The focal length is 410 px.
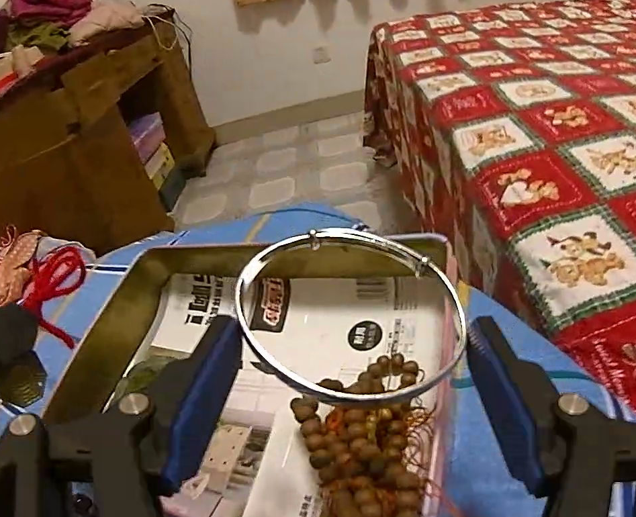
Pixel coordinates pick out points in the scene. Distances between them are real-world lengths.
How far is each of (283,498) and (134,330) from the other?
0.487 ft

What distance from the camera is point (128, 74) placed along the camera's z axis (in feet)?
4.191

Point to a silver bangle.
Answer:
(349,311)

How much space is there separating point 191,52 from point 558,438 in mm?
2178

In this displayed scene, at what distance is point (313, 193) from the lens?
154.3 cm

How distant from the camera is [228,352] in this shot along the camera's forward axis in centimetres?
10.6

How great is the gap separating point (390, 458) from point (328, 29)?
2.038 metres

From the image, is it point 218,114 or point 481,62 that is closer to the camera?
point 481,62

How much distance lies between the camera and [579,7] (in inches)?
32.64

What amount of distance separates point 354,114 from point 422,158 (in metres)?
1.477

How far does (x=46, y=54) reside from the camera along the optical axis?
1.043m

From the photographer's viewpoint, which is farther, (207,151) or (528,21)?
(207,151)

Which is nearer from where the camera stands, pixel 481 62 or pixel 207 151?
pixel 481 62

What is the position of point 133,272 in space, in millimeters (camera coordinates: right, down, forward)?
(-122, 11, 254)

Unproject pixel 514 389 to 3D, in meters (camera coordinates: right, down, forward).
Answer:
(0.042, 0.030, 0.080)

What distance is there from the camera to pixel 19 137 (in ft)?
2.914

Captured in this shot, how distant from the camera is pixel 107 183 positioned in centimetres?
109.8

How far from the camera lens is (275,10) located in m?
1.719
